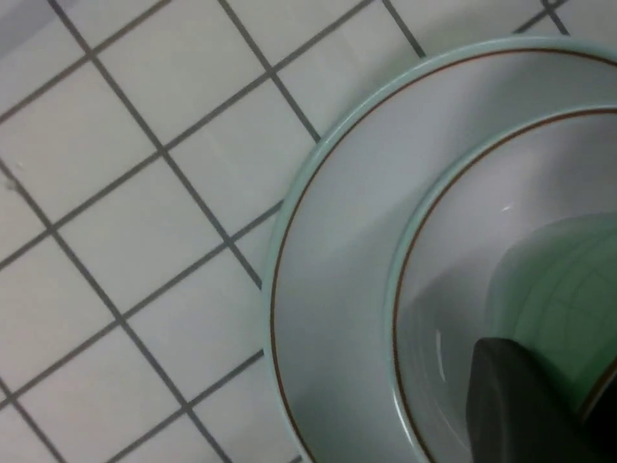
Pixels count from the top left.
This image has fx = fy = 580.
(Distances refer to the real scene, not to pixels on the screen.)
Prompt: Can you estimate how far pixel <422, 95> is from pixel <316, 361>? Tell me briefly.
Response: It's about 3.5 inches.

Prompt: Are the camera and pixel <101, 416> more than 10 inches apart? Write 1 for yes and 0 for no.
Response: 0

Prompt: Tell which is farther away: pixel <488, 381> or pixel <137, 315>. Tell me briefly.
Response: Pixel <137, 315> is further away.

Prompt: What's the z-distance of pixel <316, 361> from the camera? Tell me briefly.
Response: Pixel <316, 361> sits about 7.2 inches away.

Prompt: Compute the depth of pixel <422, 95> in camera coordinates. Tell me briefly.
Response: Pixel <422, 95> sits about 7.0 inches away.

